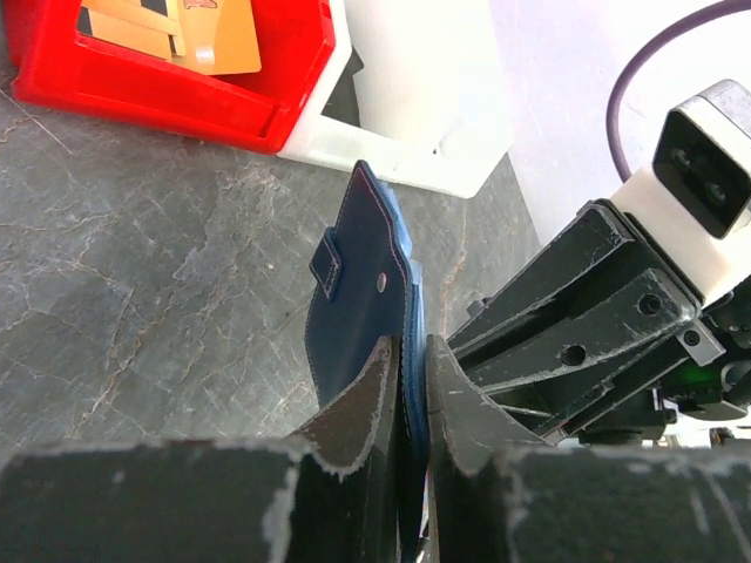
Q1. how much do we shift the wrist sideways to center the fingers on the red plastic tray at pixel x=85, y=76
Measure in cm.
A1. 12.0 cm to the left

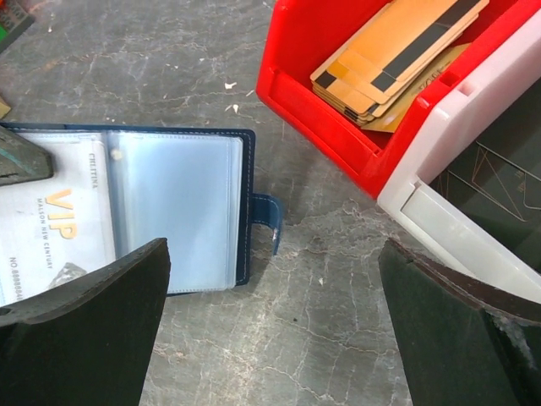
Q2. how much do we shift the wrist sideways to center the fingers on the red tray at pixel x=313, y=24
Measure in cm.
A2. 2.5 cm to the right

